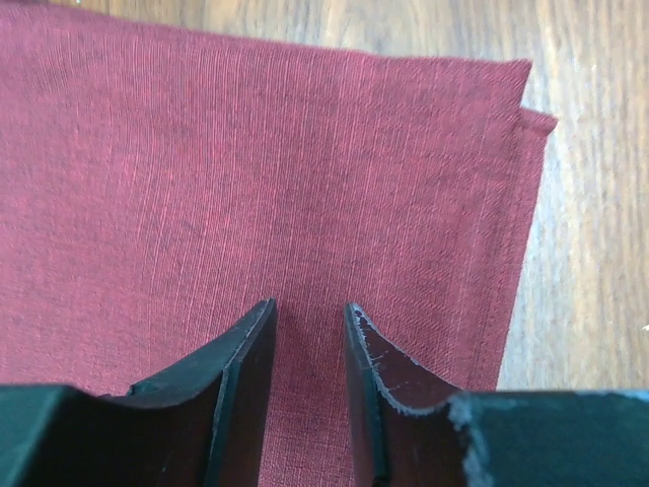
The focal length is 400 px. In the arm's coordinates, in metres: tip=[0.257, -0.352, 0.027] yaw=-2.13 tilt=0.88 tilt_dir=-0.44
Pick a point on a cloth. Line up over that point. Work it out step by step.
Cloth: at (195, 177)
Going straight down, the gripper lands at: (313, 309)
Gap right in the image ≈ -0.049 m
Gap up in the image ≈ 0.053 m
Image right, in the arm's axes = (cos(yaw), sin(yaw)) = (cos(-2.13), sin(-2.13)) = (-0.531, -0.848)
Image up, in the arm's axes = (-sin(yaw), cos(yaw)) = (0.848, -0.531)
Move = gap right × image right + gap up × image up = -0.049 × (-0.531, -0.848) + 0.053 × (0.848, -0.531) = (0.071, 0.013) m
Target = tip + move = (0.257, -0.352) + (0.071, 0.013) = (0.328, -0.339) m
Distance to move = √(0.071² + 0.013²) = 0.072 m
Lined up before the move (within 0.02 m)? 0.072 ≥ 0.02, so no
